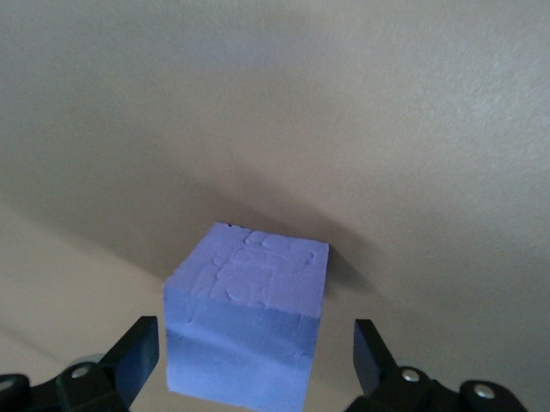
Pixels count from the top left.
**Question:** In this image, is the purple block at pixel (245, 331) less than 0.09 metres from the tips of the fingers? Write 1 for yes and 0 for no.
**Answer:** 1

